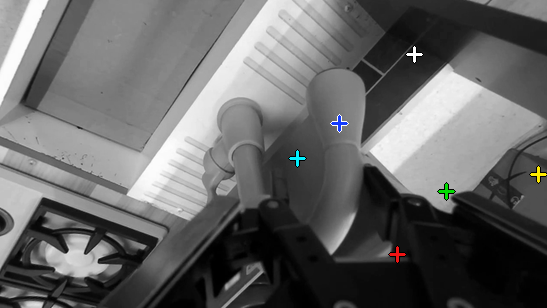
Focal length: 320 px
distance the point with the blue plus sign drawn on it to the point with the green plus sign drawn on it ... 137.7 cm
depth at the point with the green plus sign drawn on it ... 135.1 cm
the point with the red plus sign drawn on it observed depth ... 11.9 cm
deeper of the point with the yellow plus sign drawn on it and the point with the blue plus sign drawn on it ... the point with the yellow plus sign drawn on it
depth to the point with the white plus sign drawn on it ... 27.3 cm
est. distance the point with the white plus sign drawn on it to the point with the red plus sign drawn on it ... 21.1 cm
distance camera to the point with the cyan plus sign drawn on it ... 29.6 cm
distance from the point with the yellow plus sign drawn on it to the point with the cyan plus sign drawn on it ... 138.6 cm
